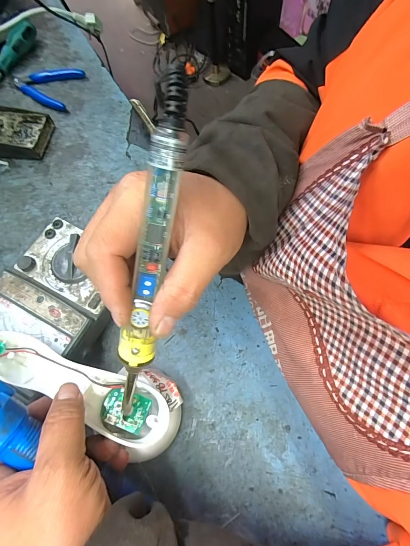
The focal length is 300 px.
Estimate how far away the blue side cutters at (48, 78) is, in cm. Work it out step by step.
Edge pixels: (14, 78), (85, 78)
Real span across the line of sight ≈ 11.4 cm
Span in the image = 85 − 14 = 71 px
Distance = focal length × real span ÷ span in the image = 300 × 11.4 ÷ 71 = 48.2 cm
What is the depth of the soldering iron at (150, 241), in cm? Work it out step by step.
Edge pixels: (179, 61), (125, 417)
Real span across the line of sight ≈ 21.2 cm
Span in the image = √((179 − 125)² + (417 − 61)²) = 360 px
Distance = focal length × real span ÷ span in the image = 300 × 21.2 ÷ 360 = 17.7 cm
